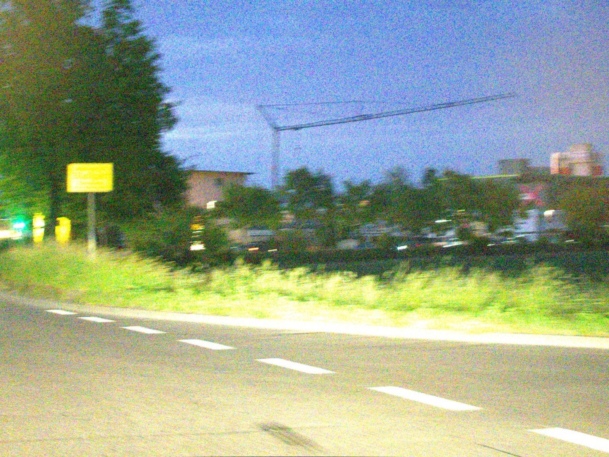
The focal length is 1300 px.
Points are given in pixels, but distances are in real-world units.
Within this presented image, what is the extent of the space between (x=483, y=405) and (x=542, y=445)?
1.99 m

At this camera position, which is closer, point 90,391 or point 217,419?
point 217,419

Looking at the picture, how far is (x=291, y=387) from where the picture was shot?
11.9 meters

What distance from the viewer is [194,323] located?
2055 cm

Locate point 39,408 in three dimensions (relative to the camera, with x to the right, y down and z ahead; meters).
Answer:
(-2.20, 1.48, 10.77)

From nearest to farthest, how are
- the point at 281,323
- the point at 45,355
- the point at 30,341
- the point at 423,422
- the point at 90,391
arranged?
1. the point at 423,422
2. the point at 90,391
3. the point at 45,355
4. the point at 30,341
5. the point at 281,323

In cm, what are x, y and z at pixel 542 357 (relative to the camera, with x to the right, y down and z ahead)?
(260, 140, 1430)

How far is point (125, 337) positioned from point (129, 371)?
440 centimetres

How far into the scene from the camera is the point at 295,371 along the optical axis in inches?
523

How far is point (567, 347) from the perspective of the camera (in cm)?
1511

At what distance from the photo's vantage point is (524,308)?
18.4 m

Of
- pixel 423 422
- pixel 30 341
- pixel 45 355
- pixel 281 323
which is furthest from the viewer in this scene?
pixel 281 323

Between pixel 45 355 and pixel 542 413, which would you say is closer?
pixel 542 413

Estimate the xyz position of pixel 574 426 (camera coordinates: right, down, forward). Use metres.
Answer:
(1.92, 1.39, 9.28)

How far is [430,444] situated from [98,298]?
55.9 ft

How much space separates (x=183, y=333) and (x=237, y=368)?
5.12 metres

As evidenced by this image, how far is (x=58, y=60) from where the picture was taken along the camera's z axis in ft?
132

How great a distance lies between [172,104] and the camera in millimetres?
46182

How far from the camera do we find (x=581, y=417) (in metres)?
9.80

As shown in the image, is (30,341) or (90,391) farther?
(30,341)

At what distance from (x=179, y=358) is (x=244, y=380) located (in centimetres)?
234

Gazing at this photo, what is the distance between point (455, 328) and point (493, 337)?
807 mm

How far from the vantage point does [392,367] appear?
44.4 ft
